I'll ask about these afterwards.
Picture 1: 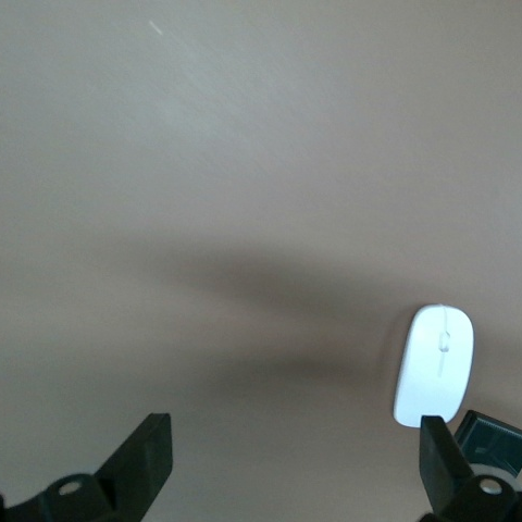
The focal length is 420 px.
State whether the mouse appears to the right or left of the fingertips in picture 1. right
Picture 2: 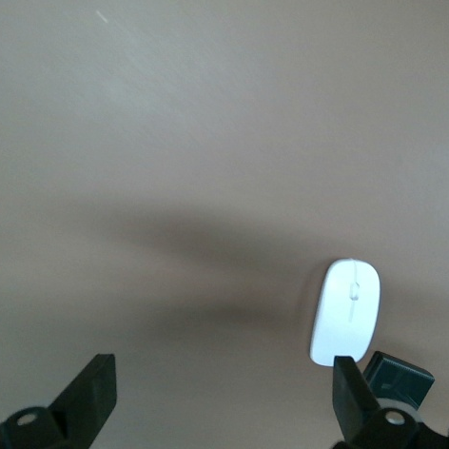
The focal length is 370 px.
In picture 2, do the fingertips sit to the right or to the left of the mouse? left
